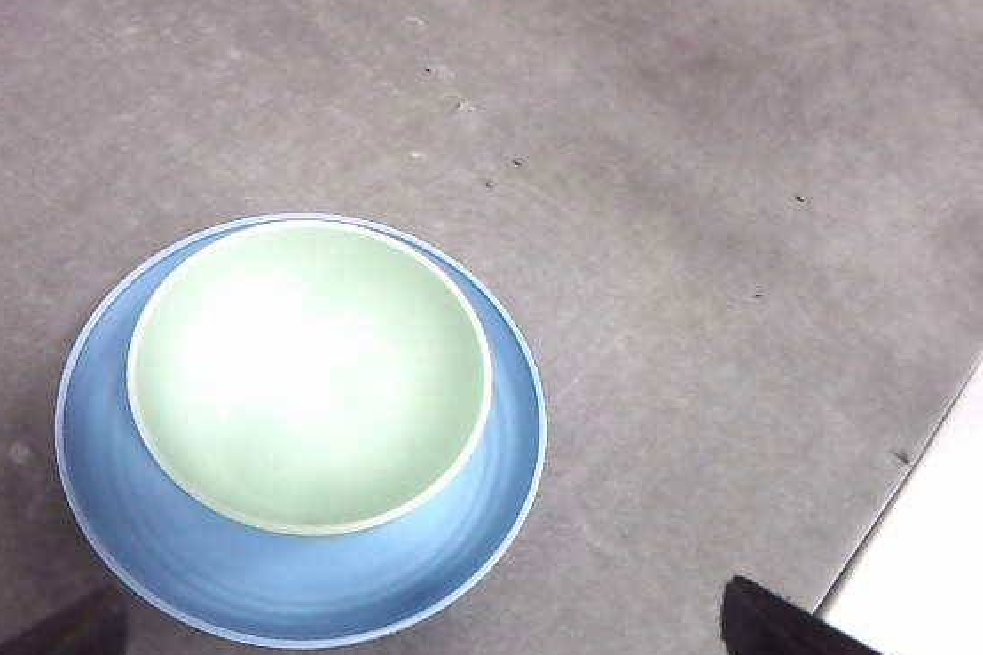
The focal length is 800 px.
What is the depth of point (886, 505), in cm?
38.4
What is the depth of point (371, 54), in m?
0.472
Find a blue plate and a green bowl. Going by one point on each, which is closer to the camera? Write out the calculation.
Blue plate: at (243, 583), depth ~ 29.7 cm
Green bowl: at (311, 375), depth ~ 34.8 cm
Comparison: 29.7 < 34.8
Closer to the camera: blue plate
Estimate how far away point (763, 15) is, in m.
0.537
